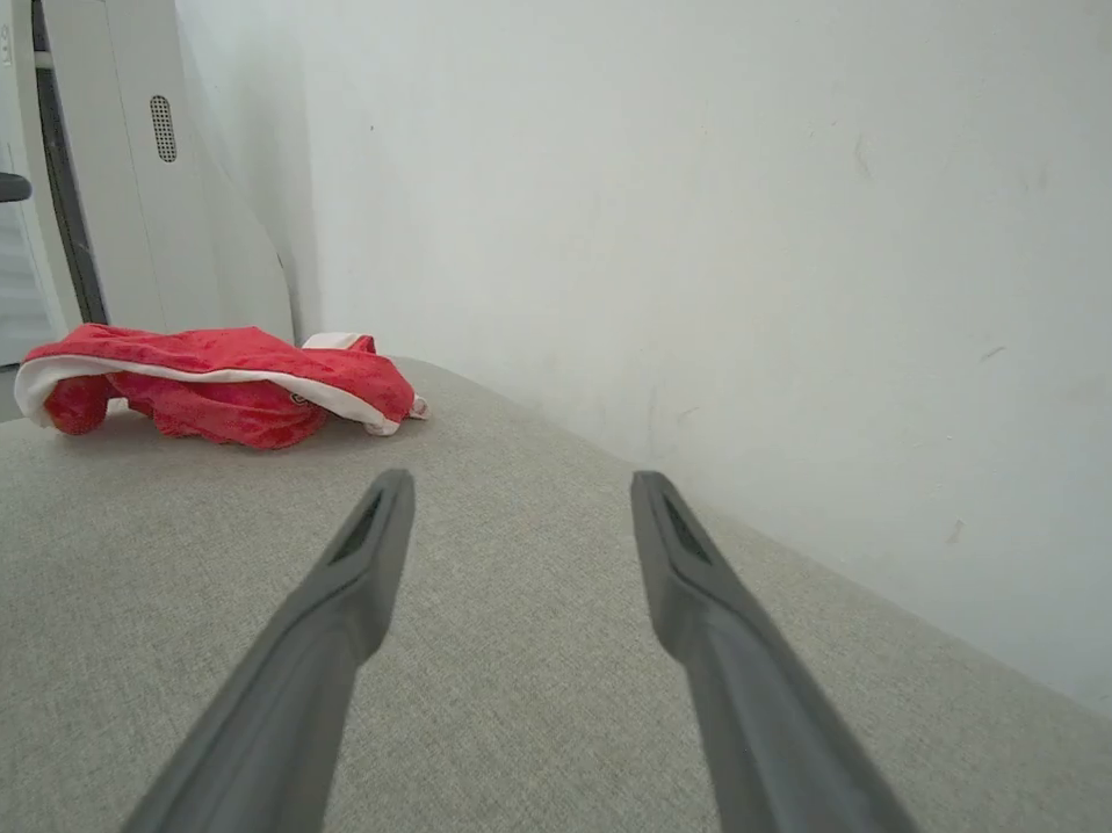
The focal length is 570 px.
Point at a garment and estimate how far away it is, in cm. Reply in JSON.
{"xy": [226, 384], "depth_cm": 34.8}
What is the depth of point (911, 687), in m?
0.252
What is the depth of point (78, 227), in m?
0.777
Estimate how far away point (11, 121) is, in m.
0.742
